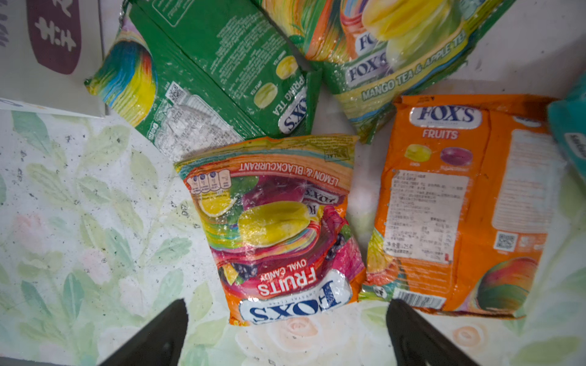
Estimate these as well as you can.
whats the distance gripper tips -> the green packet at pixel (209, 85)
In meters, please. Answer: 0.136
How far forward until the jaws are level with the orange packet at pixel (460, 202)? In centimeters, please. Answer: 5.8
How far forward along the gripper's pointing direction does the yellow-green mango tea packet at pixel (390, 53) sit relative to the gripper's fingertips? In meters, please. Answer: 0.084
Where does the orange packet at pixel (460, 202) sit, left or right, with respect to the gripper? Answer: right
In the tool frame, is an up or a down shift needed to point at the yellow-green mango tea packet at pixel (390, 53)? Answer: up
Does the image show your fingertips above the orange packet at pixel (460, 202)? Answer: no
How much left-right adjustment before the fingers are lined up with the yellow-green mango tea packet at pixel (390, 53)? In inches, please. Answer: right 2.4
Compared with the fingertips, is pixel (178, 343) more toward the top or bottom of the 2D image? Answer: bottom
